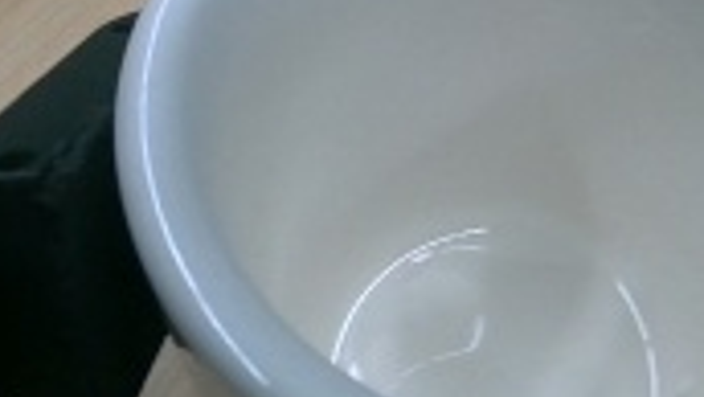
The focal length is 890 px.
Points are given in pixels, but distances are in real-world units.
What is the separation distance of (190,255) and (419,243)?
5.9 cm

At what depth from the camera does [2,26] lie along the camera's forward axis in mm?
159

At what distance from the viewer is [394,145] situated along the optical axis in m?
0.109

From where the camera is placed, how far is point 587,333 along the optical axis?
11.4 cm

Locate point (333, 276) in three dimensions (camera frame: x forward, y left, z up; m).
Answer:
(0.113, 0.002, -0.009)

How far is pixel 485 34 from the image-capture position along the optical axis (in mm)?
102

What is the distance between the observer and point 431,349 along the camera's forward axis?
0.378 feet

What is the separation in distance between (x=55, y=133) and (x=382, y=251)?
0.170 feet

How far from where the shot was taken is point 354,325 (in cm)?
11.8

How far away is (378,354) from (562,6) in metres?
0.049

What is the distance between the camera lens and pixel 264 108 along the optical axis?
9.2cm

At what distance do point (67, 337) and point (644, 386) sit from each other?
67 millimetres

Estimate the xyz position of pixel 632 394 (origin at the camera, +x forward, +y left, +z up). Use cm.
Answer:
(10.9, -3.4, -2.4)

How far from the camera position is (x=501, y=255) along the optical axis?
121mm

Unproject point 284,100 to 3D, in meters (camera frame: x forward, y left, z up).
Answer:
(0.095, 0.007, 0.010)

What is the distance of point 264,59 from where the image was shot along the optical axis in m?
0.090
